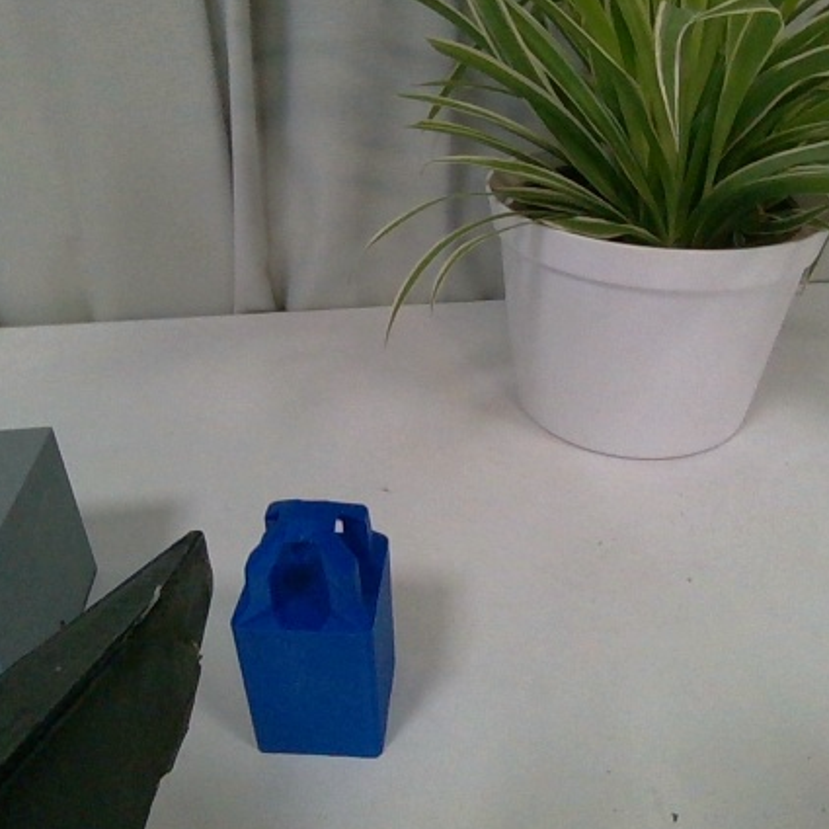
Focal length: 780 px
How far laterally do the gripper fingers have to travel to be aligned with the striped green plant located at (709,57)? 97 mm to the right
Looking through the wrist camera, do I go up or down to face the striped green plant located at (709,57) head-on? up
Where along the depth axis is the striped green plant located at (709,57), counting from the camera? 321 mm
